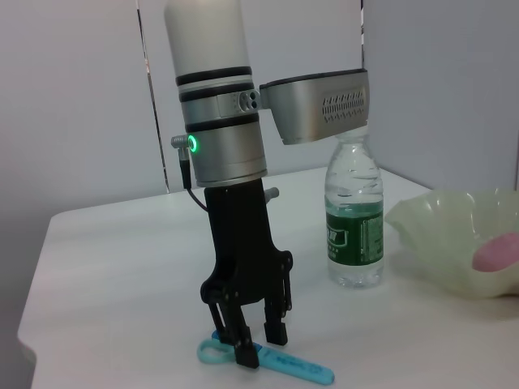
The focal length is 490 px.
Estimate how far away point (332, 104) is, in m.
0.351
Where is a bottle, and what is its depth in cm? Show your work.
Pixel: (353, 196)
Edges: (326, 207), (383, 207)
Size in pixels = 383 - 326 = 57 px
Actual size ~ 5.7 cm
Depth = focal length * actual size / size in pixels = 490 * 5.7 / 57 = 49.0 cm
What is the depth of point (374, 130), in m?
0.969
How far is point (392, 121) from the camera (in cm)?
89.8
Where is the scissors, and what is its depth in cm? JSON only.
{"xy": [272, 360], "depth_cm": 40.9}
